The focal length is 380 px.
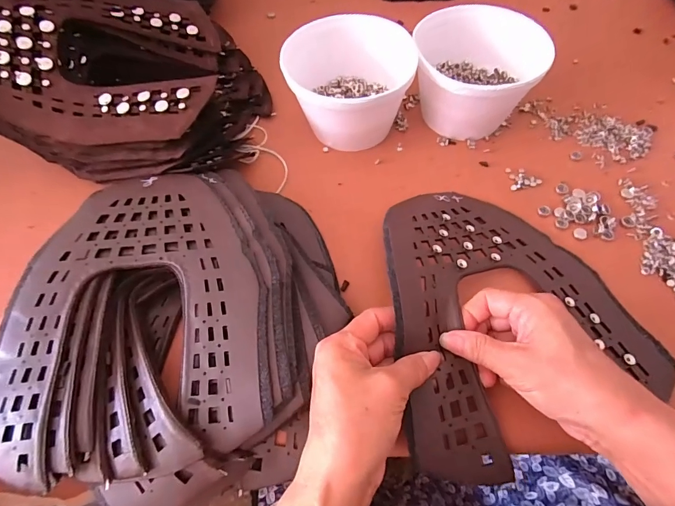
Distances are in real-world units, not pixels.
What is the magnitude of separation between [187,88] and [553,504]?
22.27 inches

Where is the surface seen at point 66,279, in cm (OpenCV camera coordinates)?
(-20.4, 2.0, 28.7)

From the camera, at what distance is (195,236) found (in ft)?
0.98

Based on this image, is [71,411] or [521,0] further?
[521,0]

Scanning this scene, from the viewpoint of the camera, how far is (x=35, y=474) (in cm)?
23.3

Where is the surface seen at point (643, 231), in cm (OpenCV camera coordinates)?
(27.6, -1.9, 33.5)

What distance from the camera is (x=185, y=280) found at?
284 millimetres

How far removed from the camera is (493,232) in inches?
13.04

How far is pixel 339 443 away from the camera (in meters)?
0.20

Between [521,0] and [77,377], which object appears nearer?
[77,377]

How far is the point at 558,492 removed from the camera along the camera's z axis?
1.328 feet

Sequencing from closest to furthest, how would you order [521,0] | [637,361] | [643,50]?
[637,361], [643,50], [521,0]

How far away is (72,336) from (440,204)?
0.31m

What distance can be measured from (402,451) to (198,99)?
0.34m

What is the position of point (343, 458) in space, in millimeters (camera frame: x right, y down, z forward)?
(3, 109, 197)

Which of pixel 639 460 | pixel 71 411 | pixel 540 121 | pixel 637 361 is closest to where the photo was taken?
pixel 639 460

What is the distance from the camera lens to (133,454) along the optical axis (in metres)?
0.24

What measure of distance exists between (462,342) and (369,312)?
6.9 centimetres

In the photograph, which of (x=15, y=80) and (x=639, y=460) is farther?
(x=15, y=80)

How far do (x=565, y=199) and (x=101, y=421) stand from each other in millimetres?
422

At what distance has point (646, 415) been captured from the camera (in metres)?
0.19

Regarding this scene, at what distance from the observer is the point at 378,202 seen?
36.7 centimetres

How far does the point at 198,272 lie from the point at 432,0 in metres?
0.52
